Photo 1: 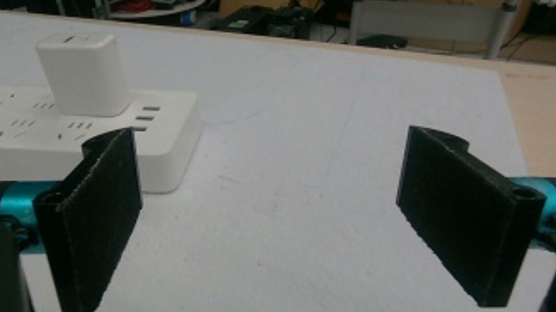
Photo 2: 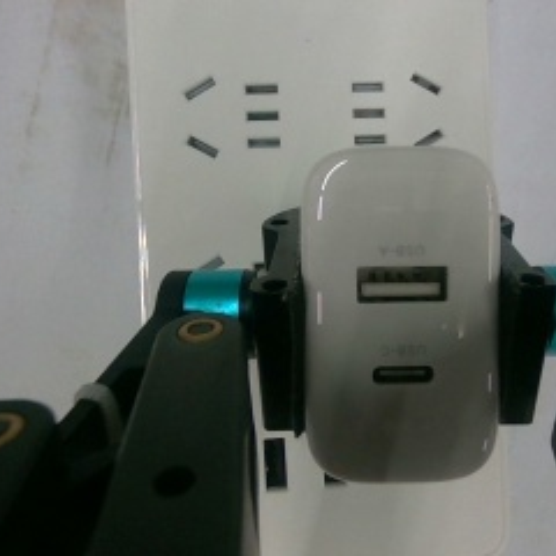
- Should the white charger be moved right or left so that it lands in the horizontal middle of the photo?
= left
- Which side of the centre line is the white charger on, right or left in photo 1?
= left
